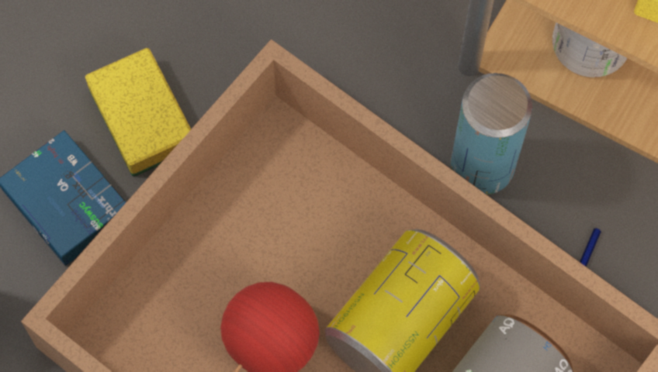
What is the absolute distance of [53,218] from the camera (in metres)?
1.39

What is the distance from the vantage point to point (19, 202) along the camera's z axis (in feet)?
4.58

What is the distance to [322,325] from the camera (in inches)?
54.40

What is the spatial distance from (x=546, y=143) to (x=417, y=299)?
8.24 inches

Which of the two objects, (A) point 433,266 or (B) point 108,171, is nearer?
(A) point 433,266

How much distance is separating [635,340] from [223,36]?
0.43m

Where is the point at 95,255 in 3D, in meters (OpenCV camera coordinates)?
(-0.179, 0.053, 1.326)

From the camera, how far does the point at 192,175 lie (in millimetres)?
1396

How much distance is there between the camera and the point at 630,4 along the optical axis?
1.31 meters

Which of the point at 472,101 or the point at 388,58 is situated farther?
the point at 388,58

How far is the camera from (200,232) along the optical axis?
1409mm

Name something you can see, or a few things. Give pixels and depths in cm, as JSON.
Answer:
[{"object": "can", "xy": [491, 131], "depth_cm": 130.1}]

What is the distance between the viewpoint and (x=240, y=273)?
1.40m

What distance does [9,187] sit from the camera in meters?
1.40

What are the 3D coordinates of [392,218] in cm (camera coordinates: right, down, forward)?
(5.2, 2.7, 141.4)

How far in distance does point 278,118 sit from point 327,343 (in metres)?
0.20

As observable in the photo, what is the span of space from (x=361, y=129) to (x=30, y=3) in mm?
321
